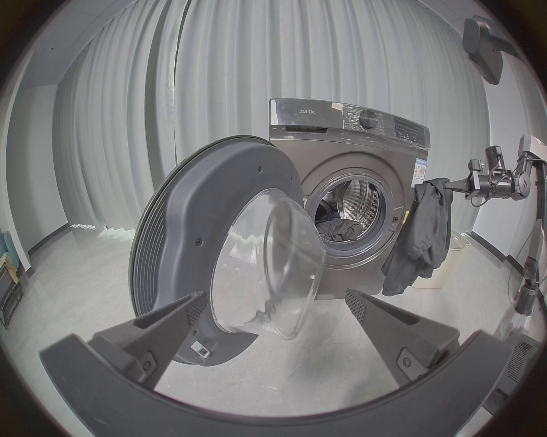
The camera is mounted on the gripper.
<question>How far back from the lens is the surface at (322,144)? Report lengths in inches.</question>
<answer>15.7 in.</answer>
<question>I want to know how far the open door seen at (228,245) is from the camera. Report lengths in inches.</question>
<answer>6.9 in.</answer>
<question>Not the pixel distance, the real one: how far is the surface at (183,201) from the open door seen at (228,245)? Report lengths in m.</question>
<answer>0.077 m.</answer>
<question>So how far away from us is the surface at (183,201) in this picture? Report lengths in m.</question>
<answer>0.121 m.</answer>
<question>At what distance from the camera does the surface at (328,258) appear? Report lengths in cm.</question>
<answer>56.9 cm.</answer>
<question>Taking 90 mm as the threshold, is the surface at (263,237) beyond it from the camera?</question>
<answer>Yes.</answer>
